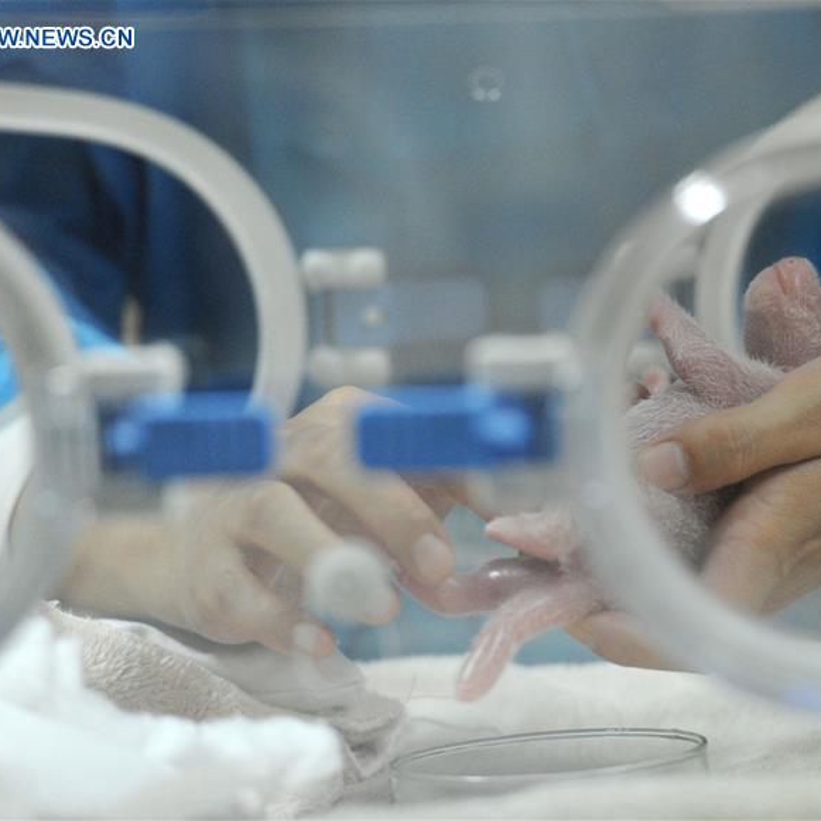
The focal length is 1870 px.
Does the glass petri dish appear deeper in the image than the blue plastic clamp at (455, 430)?
yes
Now determine: the spot at pixel (690, 640) or the spot at pixel (782, 337), which is farther from the camera?
the spot at pixel (782, 337)
Camera-to-spot at pixel (361, 372) range? I need it in centimeters.
50.5 cm
Can you tell how far the spot at pixel (725, 471) is from the camera? I need it in centimeters.
52.7 cm
what is distance between the spot at pixel (782, 337) and the glass petri dish at (543, 762)
I need it in centimeters.
14.6 cm
